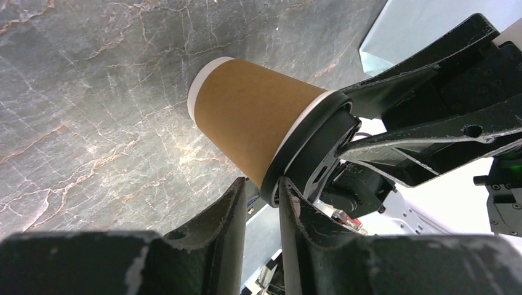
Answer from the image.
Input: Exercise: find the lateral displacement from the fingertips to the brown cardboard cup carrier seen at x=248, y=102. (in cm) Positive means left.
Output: 0.8
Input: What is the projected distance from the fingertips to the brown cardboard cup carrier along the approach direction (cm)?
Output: 4.5
